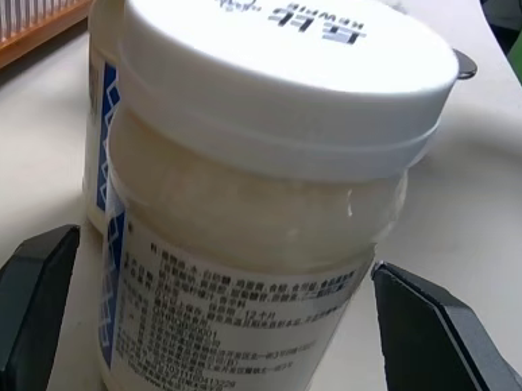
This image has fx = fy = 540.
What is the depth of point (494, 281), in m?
0.213
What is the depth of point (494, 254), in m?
0.228
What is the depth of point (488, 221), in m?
0.248
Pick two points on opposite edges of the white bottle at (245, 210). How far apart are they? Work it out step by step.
Physical span ≈ 5.3 cm
Endpoints: (111, 193), (388, 230)
Span in the image = √((388 - 111)² + (230 - 193)²) = 279 px
